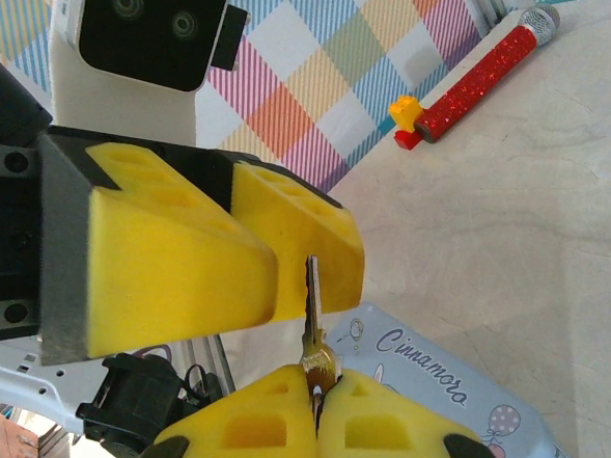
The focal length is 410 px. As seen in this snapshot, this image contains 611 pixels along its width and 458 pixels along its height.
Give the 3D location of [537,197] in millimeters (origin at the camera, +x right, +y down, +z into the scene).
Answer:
(226, -30, 392)

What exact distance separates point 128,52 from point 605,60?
1.739ft

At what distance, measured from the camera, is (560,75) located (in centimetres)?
49.0

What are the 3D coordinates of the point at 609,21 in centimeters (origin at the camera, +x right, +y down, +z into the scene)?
(37.4, -25.5, 50.0)

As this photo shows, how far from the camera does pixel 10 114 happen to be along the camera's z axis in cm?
17.1

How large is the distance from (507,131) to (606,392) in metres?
0.322

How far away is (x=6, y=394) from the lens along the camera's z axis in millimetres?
341

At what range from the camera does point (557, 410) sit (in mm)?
266

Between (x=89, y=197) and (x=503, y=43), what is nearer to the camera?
(x=89, y=197)

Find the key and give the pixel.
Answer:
(311, 300)

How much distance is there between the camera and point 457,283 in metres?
0.387

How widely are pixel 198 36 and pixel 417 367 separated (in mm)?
231

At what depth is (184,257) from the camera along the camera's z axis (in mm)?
77

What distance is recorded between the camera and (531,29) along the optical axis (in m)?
0.532

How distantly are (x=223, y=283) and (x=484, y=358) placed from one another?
1.002ft

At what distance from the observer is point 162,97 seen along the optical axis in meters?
0.142

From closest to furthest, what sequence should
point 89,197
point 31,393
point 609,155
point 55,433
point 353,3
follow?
point 89,197
point 31,393
point 609,155
point 353,3
point 55,433

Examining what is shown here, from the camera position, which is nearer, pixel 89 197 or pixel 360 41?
pixel 89 197
